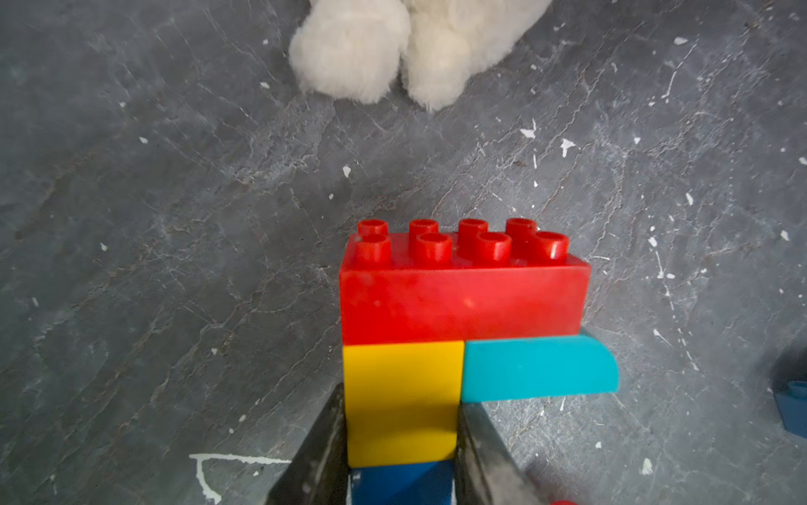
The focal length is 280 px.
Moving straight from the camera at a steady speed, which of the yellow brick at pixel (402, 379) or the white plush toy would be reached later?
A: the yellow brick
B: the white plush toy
B
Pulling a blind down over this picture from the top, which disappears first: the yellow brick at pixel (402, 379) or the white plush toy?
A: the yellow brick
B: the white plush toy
B
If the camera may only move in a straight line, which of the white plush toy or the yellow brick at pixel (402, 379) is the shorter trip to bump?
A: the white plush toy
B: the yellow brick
B
